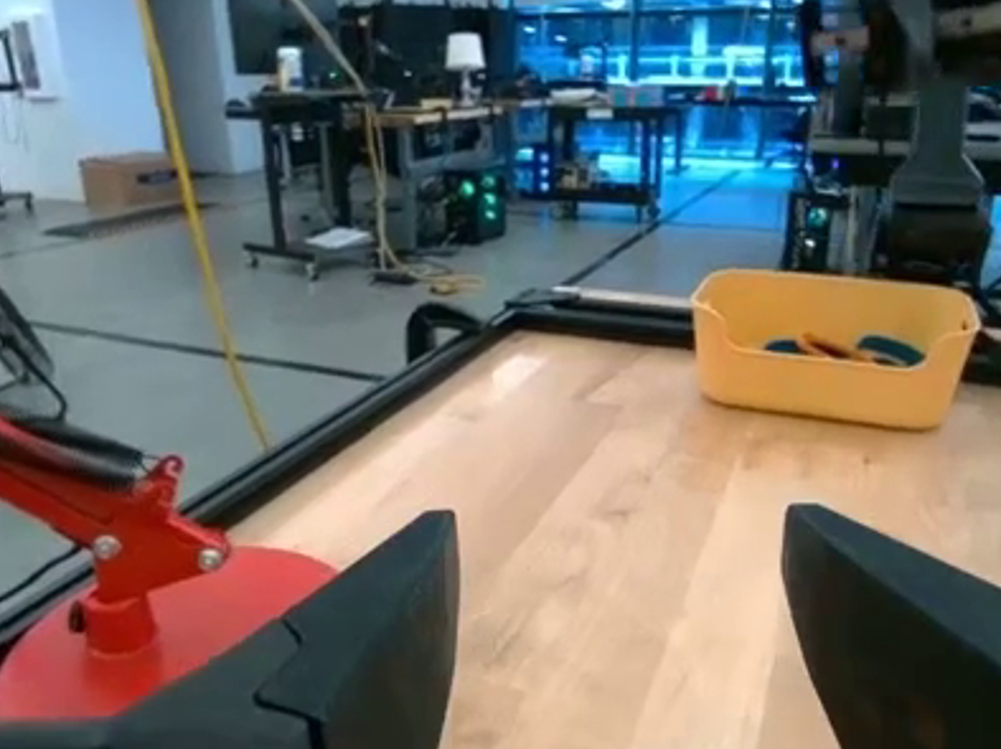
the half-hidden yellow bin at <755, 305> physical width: 18.6 cm.
